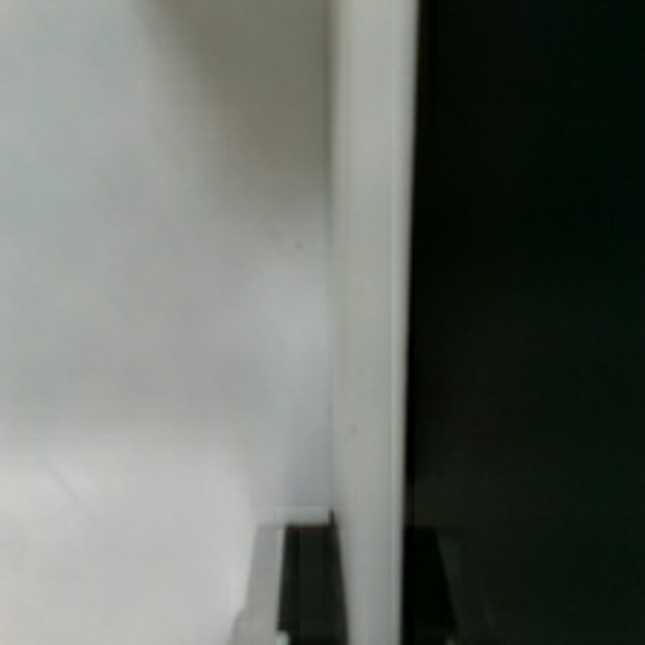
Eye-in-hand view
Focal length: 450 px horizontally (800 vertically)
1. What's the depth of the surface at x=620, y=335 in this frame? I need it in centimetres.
9.3
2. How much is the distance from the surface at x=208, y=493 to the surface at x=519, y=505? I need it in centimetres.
5.3
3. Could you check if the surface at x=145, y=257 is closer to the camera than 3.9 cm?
Nope
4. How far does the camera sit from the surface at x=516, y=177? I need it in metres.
0.080
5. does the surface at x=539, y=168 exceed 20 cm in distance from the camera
Nope
